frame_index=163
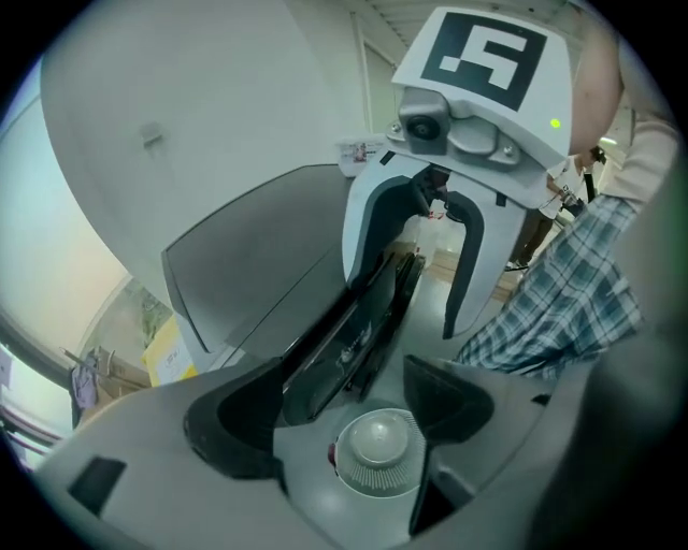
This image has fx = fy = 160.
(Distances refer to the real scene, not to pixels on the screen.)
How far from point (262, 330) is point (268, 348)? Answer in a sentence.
Point (262, 330) lies at a distance from point (268, 348) of about 2.1 centimetres.
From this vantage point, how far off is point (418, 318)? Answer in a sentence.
The range from the camera to point (418, 318) is 107.2 centimetres.
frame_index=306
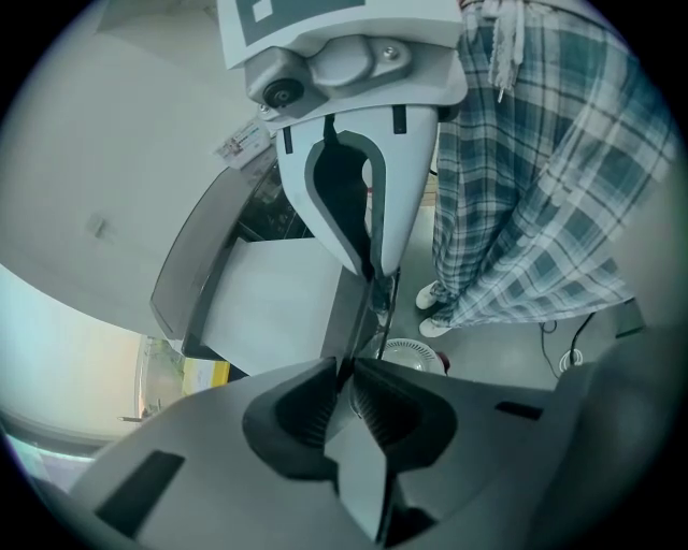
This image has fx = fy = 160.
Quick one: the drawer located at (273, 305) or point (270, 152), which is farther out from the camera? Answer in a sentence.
Out of point (270, 152) and the drawer located at (273, 305), the one further from the camera is point (270, 152).
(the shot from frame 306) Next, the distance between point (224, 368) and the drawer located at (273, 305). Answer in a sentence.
Going straight from point (224, 368) to the drawer located at (273, 305) covers 58.5 centimetres.
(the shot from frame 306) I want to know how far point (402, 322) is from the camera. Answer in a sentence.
Point (402, 322) has a depth from the camera of 90.4 centimetres.
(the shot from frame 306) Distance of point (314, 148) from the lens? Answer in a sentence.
The distance from the camera to point (314, 148) is 7.6 centimetres.
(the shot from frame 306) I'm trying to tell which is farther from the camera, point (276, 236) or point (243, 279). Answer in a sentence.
Comparing how far point (276, 236) and point (243, 279) are from the camera, the farther is point (276, 236).
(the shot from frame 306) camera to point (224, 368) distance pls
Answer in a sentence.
From the lens, point (224, 368) is about 49.0 centimetres away.
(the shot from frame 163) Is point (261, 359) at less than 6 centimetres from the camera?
No
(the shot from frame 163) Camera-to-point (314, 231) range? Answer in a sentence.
Relative to the camera, point (314, 231) sits at a depth of 23.9 centimetres.
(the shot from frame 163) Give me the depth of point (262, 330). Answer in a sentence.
The z-distance from the camera to point (262, 330) is 14.3 centimetres.
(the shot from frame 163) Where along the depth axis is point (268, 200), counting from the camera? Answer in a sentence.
The camera is separated from point (268, 200) by 37.3 centimetres.
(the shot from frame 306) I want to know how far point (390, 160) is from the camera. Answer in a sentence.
Measured from the camera, point (390, 160) is 6.5 centimetres away.
